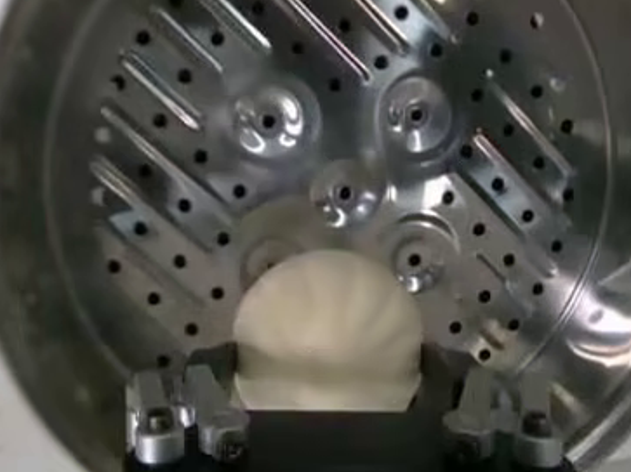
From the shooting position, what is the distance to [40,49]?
0.687ft

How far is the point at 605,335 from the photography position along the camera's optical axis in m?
0.274

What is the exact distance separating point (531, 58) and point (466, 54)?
33 mm

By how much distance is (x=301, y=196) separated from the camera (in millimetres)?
277

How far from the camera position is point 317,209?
0.918ft

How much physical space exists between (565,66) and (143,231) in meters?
0.221

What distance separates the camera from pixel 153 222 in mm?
269

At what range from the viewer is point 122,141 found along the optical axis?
0.260m

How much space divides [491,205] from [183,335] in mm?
166

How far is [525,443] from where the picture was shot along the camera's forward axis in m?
0.150

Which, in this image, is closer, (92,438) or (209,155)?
(92,438)

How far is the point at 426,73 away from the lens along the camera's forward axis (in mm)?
275

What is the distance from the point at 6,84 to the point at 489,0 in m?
0.214

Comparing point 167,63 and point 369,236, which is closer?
point 167,63

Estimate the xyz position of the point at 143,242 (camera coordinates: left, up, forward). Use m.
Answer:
(0.081, -0.003, 0.269)

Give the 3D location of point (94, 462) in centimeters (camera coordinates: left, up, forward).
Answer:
(8.7, -8.9, 22.5)

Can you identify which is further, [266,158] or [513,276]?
[513,276]

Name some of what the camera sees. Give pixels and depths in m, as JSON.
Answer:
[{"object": "perforated tray", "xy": [348, 144], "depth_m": 0.276}]
